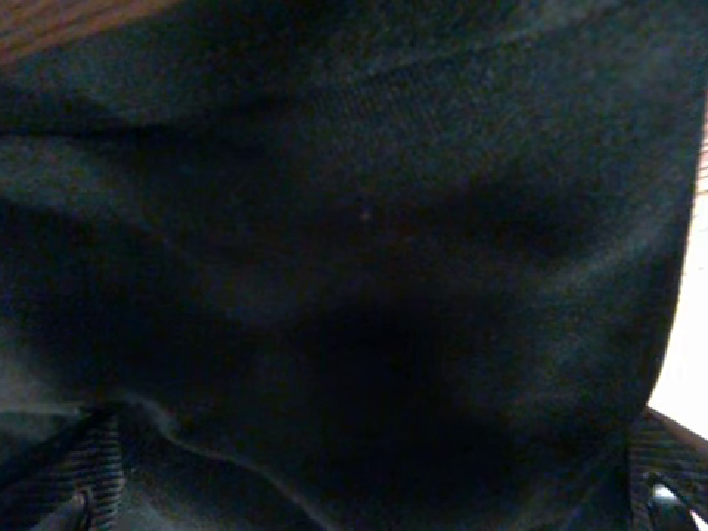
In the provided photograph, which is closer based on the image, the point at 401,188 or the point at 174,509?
the point at 401,188

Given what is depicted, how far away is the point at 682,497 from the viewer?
0.069m

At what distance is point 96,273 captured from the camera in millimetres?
97

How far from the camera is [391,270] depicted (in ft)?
0.287

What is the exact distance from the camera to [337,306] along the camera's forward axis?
92mm

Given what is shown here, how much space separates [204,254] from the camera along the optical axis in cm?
9.3

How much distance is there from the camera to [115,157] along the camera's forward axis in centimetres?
8.8

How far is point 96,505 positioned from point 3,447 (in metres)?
0.054

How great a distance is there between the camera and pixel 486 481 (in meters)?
0.096

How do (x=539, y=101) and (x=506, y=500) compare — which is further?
(x=506, y=500)

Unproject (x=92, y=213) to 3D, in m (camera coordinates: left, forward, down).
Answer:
(0.051, 0.093, -0.010)

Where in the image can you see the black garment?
(325,252)

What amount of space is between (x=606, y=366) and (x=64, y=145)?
0.359 feet

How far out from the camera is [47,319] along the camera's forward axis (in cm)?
10.0

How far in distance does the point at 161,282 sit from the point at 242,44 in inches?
1.91

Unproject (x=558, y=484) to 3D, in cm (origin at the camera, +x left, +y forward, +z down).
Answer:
(-4.0, 9.4, 4.3)
